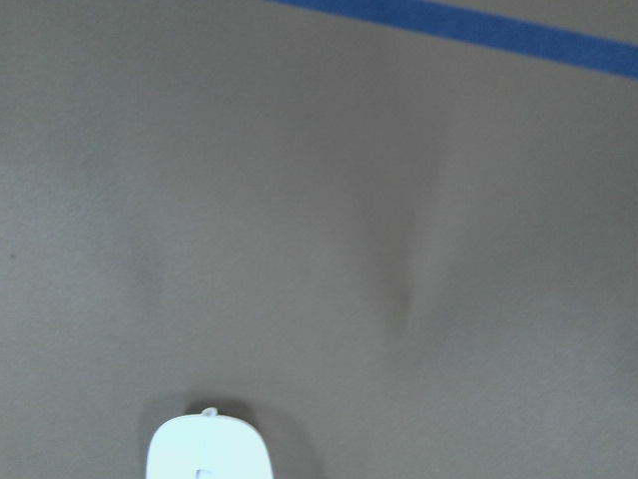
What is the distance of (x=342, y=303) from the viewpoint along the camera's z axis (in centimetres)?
18.9

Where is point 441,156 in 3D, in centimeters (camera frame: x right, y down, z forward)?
(4.4, -3.0, 16.9)

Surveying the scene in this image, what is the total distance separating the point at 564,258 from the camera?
0.570 ft

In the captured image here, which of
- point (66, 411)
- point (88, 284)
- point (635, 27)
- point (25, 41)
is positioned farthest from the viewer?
point (66, 411)

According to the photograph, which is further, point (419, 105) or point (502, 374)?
point (502, 374)

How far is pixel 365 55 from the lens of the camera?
0.16m

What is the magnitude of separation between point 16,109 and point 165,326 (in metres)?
0.11

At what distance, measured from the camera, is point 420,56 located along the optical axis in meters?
0.16

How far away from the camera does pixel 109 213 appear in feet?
0.63

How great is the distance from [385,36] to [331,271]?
0.09 metres

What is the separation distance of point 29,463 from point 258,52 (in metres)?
0.23

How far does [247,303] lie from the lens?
0.634ft

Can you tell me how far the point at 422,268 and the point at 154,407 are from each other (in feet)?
0.45

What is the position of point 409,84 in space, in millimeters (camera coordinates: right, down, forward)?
(32, -54, 163)

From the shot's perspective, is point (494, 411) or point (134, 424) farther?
point (134, 424)

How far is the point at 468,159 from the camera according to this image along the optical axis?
0.17 metres

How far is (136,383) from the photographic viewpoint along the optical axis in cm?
21.2

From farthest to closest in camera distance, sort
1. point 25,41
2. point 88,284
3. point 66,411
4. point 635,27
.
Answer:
1. point 66,411
2. point 88,284
3. point 25,41
4. point 635,27

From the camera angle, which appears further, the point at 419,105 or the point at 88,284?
the point at 88,284

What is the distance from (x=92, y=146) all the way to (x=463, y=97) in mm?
143

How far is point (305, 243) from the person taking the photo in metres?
0.18

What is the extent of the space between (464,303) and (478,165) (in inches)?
2.12

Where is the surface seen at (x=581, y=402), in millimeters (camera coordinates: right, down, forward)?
(107, 66, 189)
